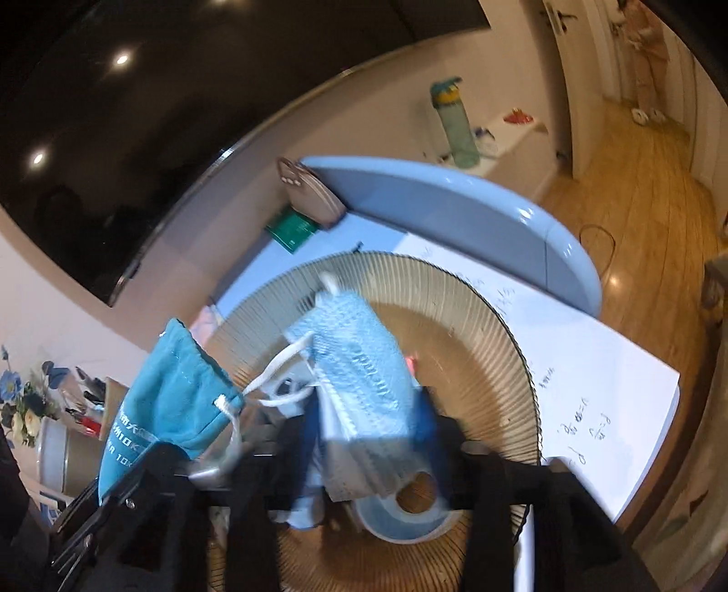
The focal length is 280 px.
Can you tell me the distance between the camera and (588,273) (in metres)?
0.158

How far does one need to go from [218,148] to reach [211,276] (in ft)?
0.793

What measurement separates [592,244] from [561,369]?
4.065 feet

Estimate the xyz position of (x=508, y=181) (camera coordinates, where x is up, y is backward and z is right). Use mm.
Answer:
(538, -877, 536)

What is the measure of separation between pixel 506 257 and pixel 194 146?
365 millimetres

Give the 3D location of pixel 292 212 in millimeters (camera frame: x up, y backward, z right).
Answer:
(185, -435, -125)

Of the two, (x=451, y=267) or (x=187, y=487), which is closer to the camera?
(x=187, y=487)

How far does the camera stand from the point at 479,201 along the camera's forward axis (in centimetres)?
18.6

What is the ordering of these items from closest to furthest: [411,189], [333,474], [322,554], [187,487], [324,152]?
[187,487] < [333,474] < [322,554] < [411,189] < [324,152]

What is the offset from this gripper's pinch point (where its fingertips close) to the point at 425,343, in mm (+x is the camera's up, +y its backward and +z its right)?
(20, -95, 46)

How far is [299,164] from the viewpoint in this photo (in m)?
0.316

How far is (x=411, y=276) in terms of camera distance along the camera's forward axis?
0.205 m

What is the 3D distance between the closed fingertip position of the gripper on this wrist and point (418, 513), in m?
0.088

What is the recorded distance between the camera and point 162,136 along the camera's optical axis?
209mm

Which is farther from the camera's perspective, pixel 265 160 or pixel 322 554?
pixel 265 160

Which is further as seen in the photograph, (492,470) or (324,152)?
(324,152)

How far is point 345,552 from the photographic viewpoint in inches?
6.06

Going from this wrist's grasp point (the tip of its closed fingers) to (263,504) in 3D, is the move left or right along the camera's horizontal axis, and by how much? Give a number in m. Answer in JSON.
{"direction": "left", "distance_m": 0.027}

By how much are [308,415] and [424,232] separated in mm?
246

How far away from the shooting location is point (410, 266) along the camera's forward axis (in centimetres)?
19.8

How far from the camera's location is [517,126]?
0.607 meters

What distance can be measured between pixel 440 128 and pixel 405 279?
61.0cm

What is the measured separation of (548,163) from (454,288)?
4.827 ft

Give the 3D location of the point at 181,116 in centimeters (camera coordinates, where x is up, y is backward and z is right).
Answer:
(24.6, -20.9, -22.1)

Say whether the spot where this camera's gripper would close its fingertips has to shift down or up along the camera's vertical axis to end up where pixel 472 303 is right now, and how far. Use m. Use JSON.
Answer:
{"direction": "up", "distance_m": 0.048}

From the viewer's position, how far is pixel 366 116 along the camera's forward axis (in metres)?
0.457

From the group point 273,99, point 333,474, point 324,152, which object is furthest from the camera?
point 324,152
